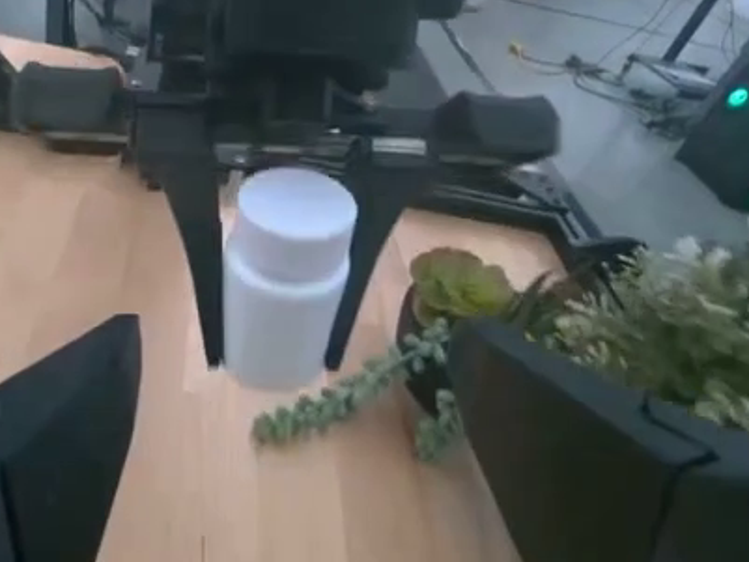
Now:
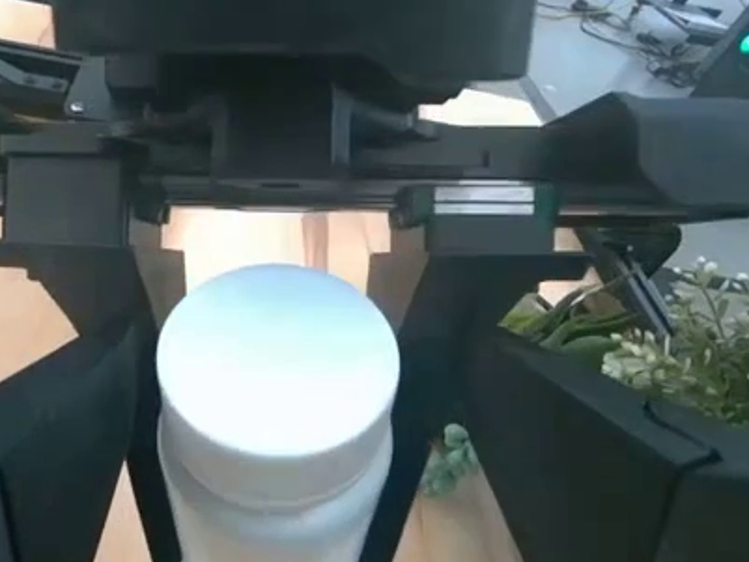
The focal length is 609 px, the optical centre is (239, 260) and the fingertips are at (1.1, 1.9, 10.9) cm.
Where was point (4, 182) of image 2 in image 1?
[134, 123]
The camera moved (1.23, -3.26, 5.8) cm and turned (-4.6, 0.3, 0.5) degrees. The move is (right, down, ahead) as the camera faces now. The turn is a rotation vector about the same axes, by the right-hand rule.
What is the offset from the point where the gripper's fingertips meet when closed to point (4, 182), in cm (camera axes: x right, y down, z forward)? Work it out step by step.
Match in image 1: (134, 123)
Lens distortion: small
Without the rotation = (134, 123) rotated by (4.6, -0.3, -0.5) degrees = (127, 71)
Shift in x = 127 − 4 = 123 px
Pixels from centre = 127 − 239 = -112 px
Depth = (focal length × move right − pixels from centre × move ahead) / shift = (609 × 1.23 − (-112) × 5.8) / 123 = (749.07 − (-649.6)) / 123 = 1398.67 / 123 = 11.4 cm
Right of the camera = (x − centre x) × depth / focal length = (4 − 239) × 11.4 / 609 = -4.4 cm
Down from the camera = (y − centre y) × depth / focal length = (182 − 260) × 11.4 / 609 = -1.5 cm
From the fingertips = (right, down, depth) − fingertips = (-4.4, -1.5, 11.4) − (1.1, 1.9, 10.9) = (-5.5, -3.4, 0.5) cm
Between the fingers? no
